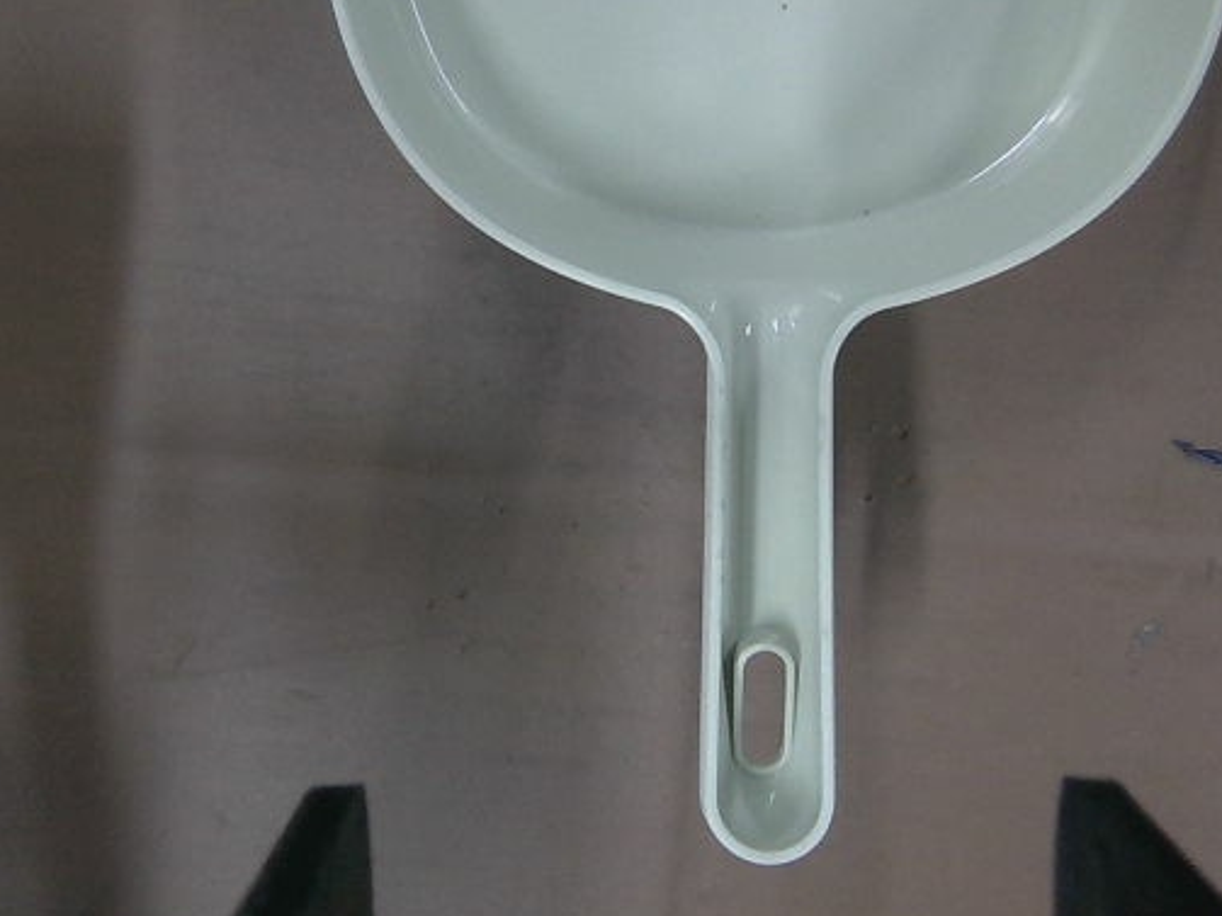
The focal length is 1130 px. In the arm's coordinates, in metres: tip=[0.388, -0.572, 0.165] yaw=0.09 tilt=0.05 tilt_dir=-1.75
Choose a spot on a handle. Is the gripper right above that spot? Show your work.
Handle: at (768, 623)
Going straight down, the gripper lands at: (673, 498)
Gap right in the image ~ 0.019 m
Gap up in the image ~ -0.010 m
Image right, in the arm's axes = (cos(yaw), sin(yaw)) = (cos(0.09), sin(0.09)) = (0.996, 0.090)
Image up, in the arm's axes = (-sin(yaw), cos(yaw)) = (-0.090, 0.996)
Move = gap right * image right + gap up * image up = 0.019 * (0.996, 0.090) + (-0.010) * (-0.090, 0.996) = (0.020, -0.008) m
Goal = tip + move = (0.388, -0.572) + (0.020, -0.008) = (0.408, -0.580) m
Length of the move = sqrt(0.020**2 + (-0.008)**2) = 0.022 m
Lined up (within 0.02 m)? 0.022 >= 0.02, so no
